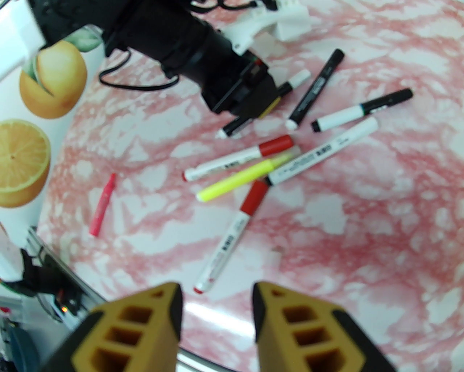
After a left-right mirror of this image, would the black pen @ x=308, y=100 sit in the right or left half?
left
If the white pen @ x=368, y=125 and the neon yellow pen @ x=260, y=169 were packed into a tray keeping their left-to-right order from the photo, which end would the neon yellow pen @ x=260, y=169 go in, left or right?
left
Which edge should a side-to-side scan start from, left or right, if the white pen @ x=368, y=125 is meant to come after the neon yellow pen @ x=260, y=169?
left
